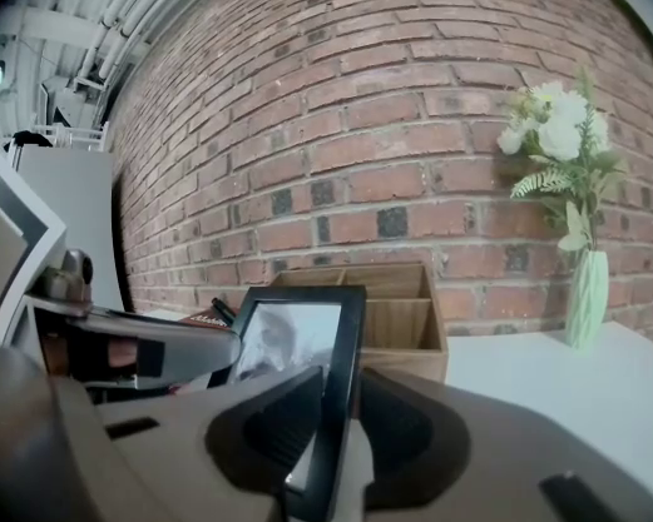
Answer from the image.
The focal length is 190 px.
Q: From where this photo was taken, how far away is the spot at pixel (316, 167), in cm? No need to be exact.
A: 28 centimetres
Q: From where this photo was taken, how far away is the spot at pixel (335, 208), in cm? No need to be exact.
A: 28 centimetres
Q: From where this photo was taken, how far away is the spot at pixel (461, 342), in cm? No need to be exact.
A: 21 centimetres
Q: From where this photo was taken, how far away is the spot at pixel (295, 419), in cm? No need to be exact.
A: 8 centimetres
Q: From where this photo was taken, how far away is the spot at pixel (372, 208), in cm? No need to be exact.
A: 26 centimetres
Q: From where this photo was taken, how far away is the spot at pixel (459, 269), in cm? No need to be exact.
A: 22 centimetres
